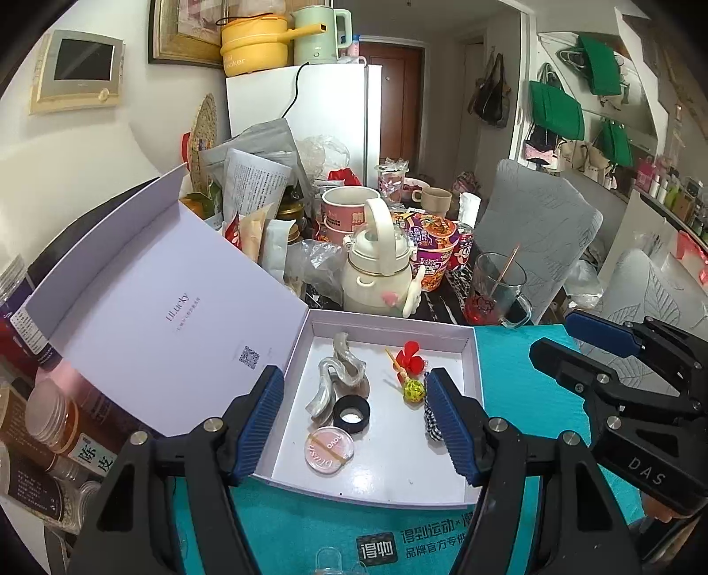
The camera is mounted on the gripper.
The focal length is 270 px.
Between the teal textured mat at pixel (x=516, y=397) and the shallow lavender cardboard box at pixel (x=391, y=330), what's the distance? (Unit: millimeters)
The distance is about 204mm.
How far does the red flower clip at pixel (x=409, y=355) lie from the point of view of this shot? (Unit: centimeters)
33.0cm.
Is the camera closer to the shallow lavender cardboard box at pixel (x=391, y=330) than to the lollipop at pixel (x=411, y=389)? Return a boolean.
False
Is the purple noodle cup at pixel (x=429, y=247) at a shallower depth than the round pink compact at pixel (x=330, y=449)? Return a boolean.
False
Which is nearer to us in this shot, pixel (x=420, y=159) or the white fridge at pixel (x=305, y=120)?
The white fridge at pixel (x=305, y=120) is the nearer one.
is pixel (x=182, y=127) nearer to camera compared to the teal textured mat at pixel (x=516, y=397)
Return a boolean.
False
